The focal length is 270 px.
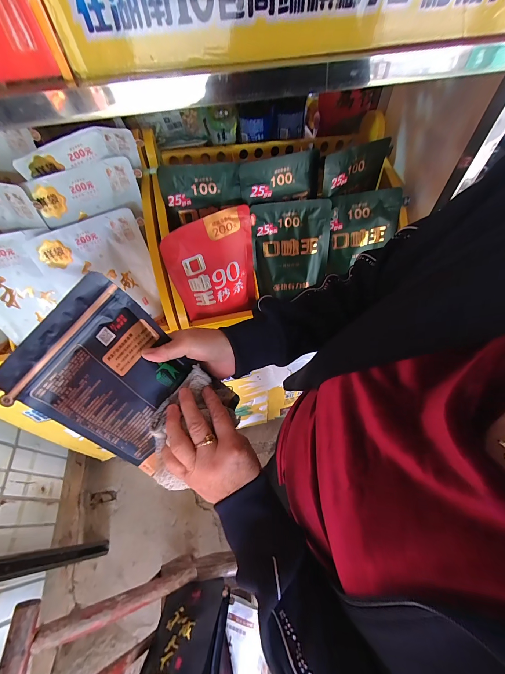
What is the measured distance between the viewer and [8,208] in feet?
1.464

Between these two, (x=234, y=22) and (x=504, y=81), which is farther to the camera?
(x=504, y=81)

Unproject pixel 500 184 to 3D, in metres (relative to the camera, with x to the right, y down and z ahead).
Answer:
(0.163, -0.100, 0.179)

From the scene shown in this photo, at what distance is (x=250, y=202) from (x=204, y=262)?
0.145m

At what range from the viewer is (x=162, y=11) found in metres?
0.241

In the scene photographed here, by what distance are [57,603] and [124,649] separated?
26.1 centimetres

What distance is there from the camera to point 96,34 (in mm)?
246

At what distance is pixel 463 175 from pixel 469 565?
20.32 inches

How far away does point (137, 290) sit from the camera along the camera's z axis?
0.537 metres

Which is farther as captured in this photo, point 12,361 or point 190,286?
point 190,286

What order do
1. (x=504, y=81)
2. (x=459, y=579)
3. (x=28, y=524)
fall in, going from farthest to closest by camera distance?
(x=28, y=524)
(x=504, y=81)
(x=459, y=579)

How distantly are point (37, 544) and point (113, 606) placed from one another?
472 millimetres

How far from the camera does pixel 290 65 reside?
10.96 inches

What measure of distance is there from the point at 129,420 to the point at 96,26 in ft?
1.245

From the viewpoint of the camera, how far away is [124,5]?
236 mm

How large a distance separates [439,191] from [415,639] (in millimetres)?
614

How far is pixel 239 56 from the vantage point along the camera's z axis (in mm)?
267

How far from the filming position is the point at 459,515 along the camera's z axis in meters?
0.143

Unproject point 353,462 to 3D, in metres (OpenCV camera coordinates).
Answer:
(0.074, 0.092, 0.201)

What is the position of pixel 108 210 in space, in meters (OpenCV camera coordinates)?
(-0.252, -0.221, 0.476)

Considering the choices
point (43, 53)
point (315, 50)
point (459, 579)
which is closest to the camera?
point (459, 579)

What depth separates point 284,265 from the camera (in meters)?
0.562

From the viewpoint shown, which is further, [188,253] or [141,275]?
[141,275]
